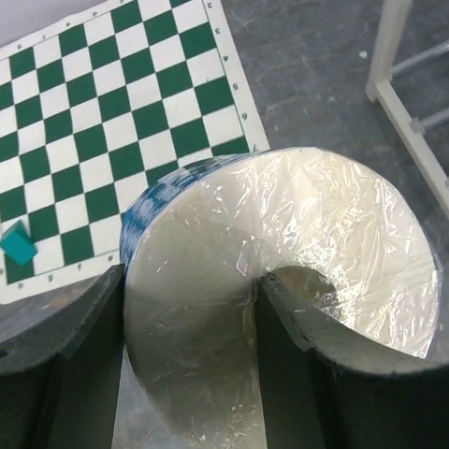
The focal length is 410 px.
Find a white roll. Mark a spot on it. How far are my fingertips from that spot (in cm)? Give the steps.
Where the fingertips would meet: at (191, 276), depth ~ 14.9 cm
White roll: at (277, 210), depth ~ 12.5 cm
Ahead = object depth - fingertip depth = 12.5 - 14.9 = -2.4 cm
Right of the fingertips ~ 2.7 cm
Down from the fingertips ~ -2.3 cm
Straight-line distance = sqrt(ahead**2 + right**2 + down**2) = sqrt((-2.4)**2 + 2.7**2 + (-2.3)**2) = 4.3 cm
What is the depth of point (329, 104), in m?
0.395
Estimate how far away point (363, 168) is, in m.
0.130
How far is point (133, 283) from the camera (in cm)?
12.2
